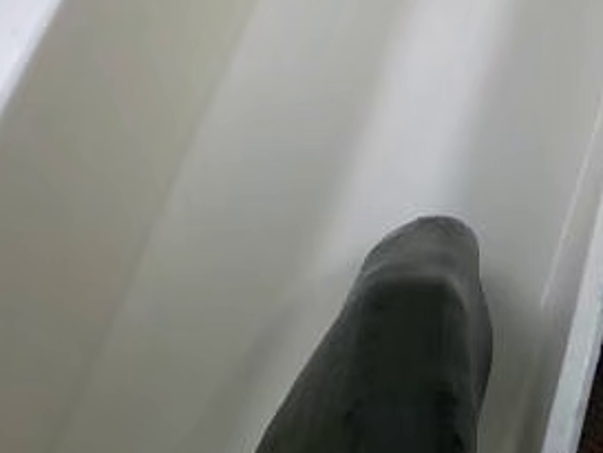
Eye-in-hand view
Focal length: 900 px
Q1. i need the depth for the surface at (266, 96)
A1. 5.8 in

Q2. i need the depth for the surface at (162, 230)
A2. 5.6 in

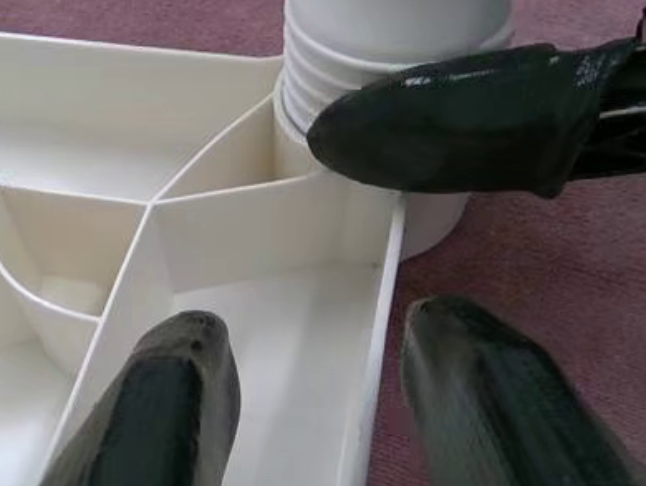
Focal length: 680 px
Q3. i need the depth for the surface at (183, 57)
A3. 7.4 in

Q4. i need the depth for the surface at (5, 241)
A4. 6.3 in

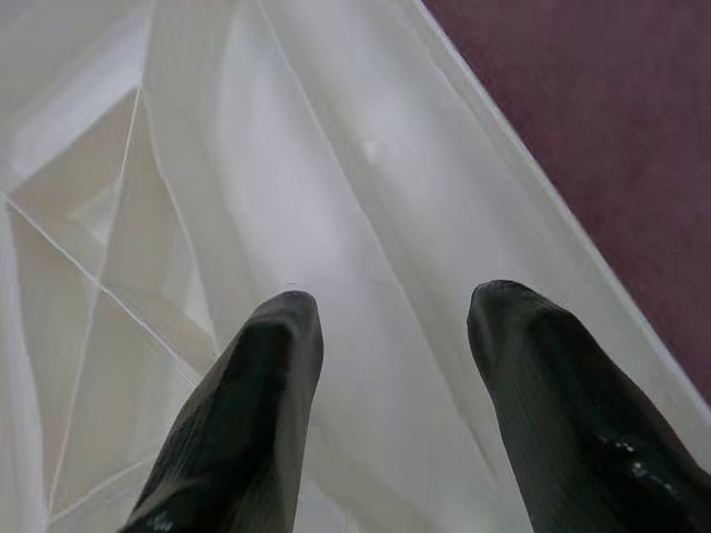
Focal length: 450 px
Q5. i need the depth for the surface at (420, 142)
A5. 6.4 in

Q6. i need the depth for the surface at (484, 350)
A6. 3.7 in

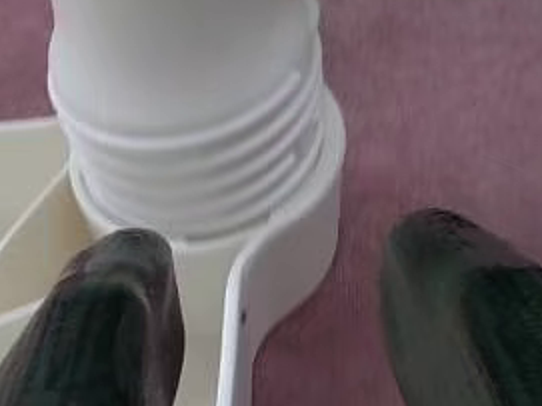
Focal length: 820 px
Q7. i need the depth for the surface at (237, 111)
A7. 5.7 in

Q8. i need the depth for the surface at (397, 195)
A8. 7.6 in

